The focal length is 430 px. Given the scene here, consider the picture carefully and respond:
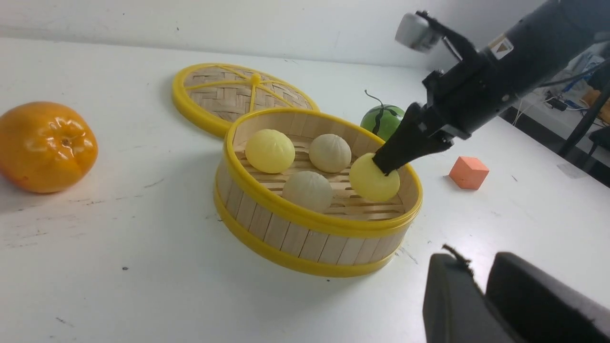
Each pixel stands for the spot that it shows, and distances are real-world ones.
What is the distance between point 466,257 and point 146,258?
349 mm

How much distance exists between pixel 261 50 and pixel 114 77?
31.8 cm

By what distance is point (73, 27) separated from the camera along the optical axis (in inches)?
25.51

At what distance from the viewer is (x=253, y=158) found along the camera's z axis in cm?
45.8

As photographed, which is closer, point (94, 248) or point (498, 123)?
point (94, 248)

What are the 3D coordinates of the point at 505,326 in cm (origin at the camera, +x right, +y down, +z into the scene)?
(4.1, 3.1, 9.0)

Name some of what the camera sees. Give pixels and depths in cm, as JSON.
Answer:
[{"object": "melon ball", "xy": [381, 120], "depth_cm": 59.5}]

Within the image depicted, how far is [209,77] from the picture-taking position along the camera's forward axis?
24.36 inches

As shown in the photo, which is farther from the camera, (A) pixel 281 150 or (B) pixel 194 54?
(B) pixel 194 54

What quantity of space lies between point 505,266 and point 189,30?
73.7cm

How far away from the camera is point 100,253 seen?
0.35 metres

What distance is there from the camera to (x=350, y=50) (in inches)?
37.84

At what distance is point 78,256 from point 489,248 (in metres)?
0.45

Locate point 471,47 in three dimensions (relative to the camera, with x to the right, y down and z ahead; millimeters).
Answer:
(135, -107, 358)

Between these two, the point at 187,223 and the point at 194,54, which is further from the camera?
the point at 194,54

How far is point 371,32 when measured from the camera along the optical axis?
3.141 ft

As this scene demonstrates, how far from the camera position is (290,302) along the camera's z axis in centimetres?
37.0

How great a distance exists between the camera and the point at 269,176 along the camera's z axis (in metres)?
0.46
